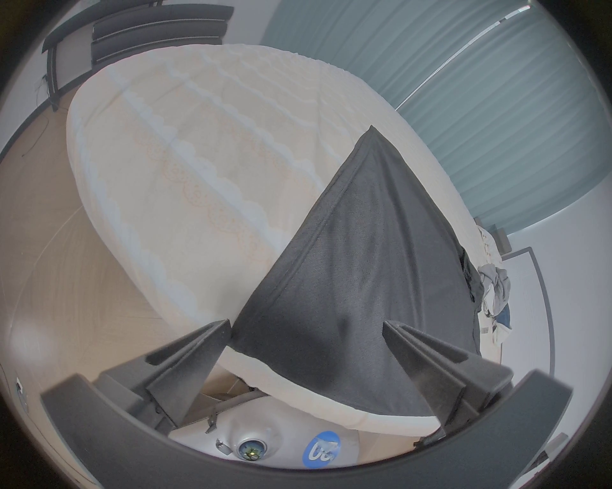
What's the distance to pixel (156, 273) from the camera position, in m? 0.084 metres
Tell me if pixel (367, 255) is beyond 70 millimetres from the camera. yes
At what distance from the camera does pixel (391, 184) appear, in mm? 241 millimetres
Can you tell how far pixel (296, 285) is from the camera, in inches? 4.7 inches
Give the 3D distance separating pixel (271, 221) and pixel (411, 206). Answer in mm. 255 millimetres
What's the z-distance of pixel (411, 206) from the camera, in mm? 257 millimetres
